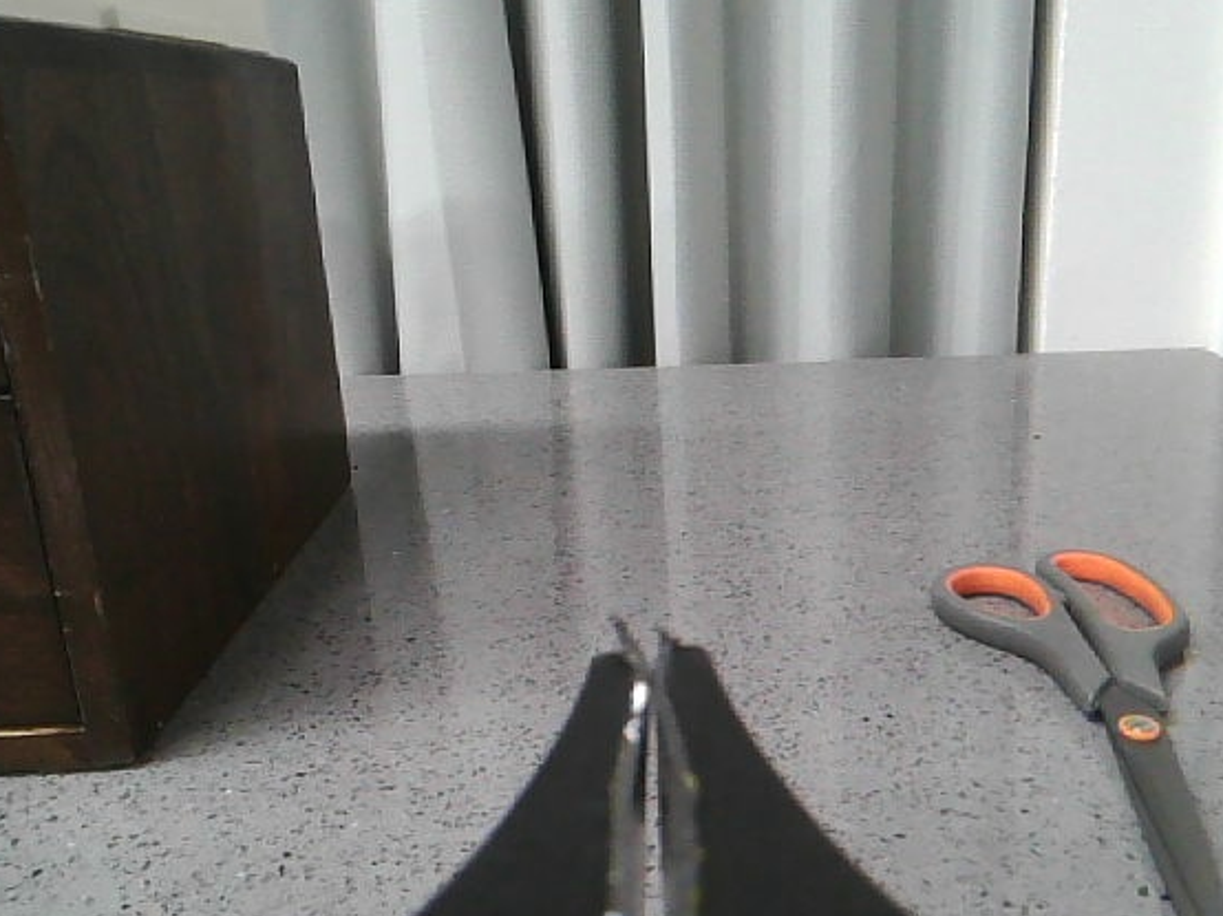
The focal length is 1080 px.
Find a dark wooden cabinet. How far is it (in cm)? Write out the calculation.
Location: (135, 369)
Edges: (141, 34), (141, 758)
Apparent size = 758 − 34 = 724 px
Actual size ≈ 21.9 cm
Depth = focal length × actual size ÷ apparent size = 1080 × 21.9 ÷ 724 = 32.7 cm
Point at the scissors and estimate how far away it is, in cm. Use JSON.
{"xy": [1104, 700], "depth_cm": 31.6}
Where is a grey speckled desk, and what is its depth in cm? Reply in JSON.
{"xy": [817, 502], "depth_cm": 49.9}
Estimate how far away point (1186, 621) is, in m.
0.352
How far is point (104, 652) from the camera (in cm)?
30.5
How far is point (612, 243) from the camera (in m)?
0.754
